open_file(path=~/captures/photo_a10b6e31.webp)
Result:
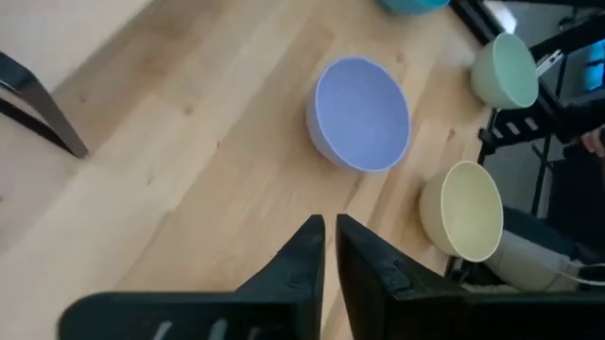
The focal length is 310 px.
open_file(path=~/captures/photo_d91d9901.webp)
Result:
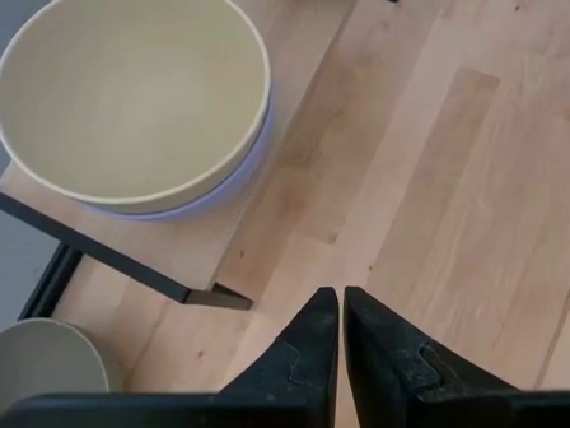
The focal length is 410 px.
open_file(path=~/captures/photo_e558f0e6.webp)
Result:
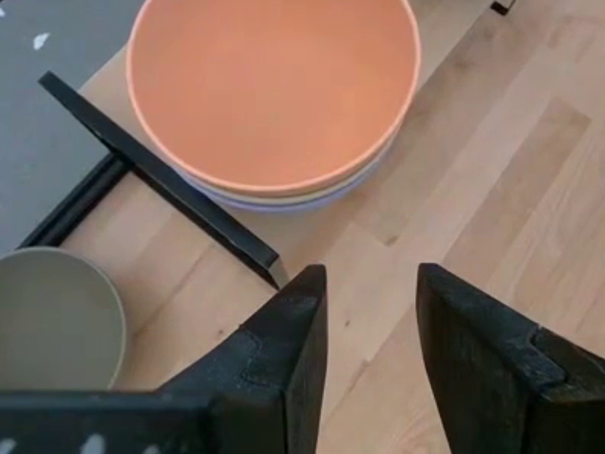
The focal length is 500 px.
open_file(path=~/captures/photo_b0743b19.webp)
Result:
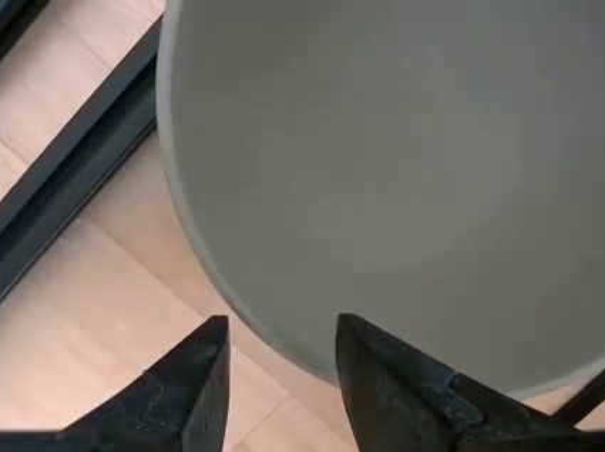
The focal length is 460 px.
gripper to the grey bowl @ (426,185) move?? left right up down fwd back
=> Right: 5.2 cm; up: 2.6 cm; forward: 5.9 cm
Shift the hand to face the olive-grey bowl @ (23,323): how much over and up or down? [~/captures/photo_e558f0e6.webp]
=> Left: 28.1 cm; down: 19.3 cm
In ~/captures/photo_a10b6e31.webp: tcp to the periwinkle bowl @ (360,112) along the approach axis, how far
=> About 34.9 cm
